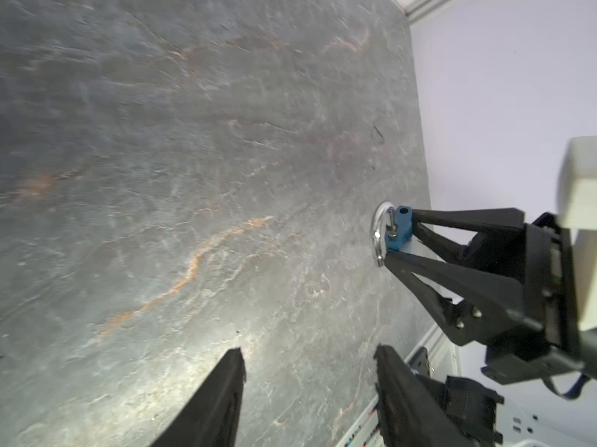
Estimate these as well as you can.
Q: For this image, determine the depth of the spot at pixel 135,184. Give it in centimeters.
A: 20.5
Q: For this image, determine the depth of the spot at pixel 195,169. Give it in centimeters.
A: 23.7
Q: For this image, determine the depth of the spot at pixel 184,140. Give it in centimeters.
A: 23.2
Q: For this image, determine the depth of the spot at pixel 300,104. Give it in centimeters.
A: 33.6
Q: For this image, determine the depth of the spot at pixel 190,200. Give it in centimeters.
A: 23.3
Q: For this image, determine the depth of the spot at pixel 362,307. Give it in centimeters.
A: 40.3
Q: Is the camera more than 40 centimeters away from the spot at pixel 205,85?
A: No.
